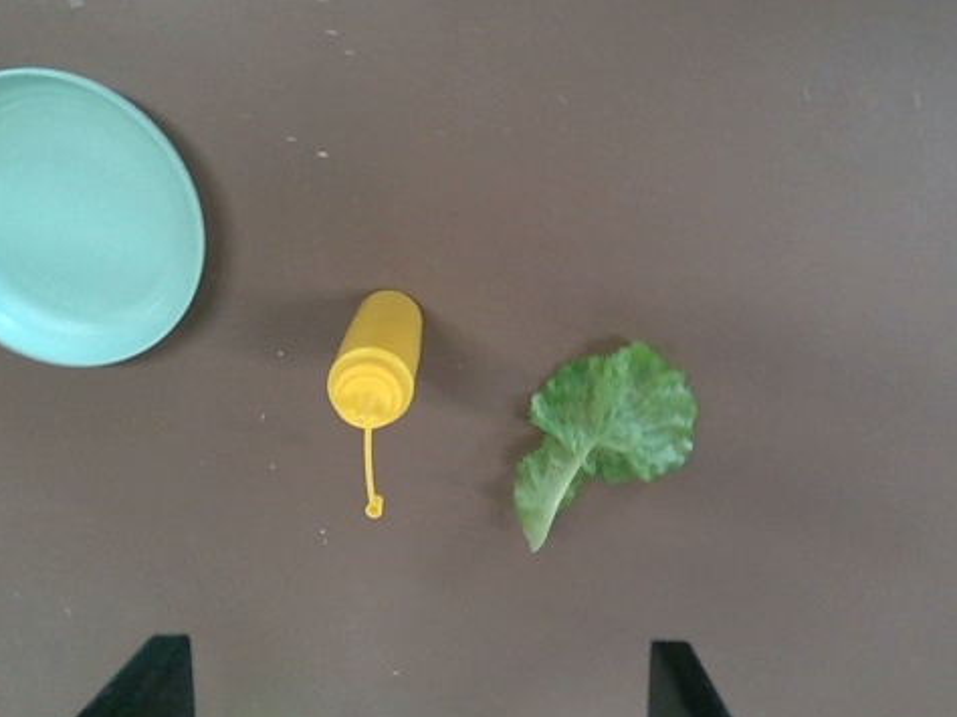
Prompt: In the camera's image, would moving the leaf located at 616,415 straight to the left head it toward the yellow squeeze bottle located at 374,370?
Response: yes

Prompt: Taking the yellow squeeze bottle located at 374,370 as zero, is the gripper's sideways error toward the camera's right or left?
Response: right

